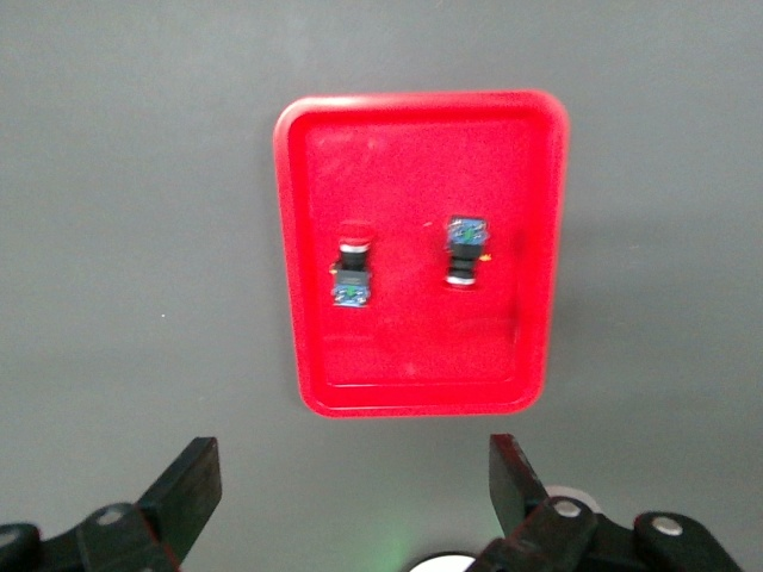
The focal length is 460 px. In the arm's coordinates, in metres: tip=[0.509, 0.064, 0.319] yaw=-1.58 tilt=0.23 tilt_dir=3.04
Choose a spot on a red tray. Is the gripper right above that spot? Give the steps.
Red tray: pixel (299, 359)
Spot straight below the gripper: (381, 251)
Gap right in the picture ≈ -0.090 m
Gap up in the picture ≈ -0.113 m
Picture right, in the arm's axes = (cos(yaw), sin(yaw)) = (cos(-1.58), sin(-1.58)) = (-0.009, -1.000)
Picture up, in the arm's axes = (-sin(yaw), cos(yaw)) = (1.000, -0.009)
Move = gap right * picture right + gap up * picture up = -0.090 * (-0.009, -1.000) + (-0.113) * (1.000, -0.009) = (-0.112, 0.091) m
Goal = tip + move = (0.509, 0.064) + (-0.112, 0.091) = (0.397, 0.155) m
Length of the move = sqrt((-0.112)^2 + 0.091^2) = 0.144 m
Lined up (within 0.02 m)? 0.144 >= 0.02, so no
